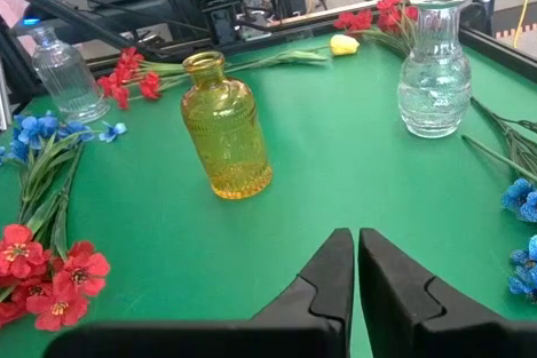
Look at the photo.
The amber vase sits 230 millimeters from the gripper's fingertips.
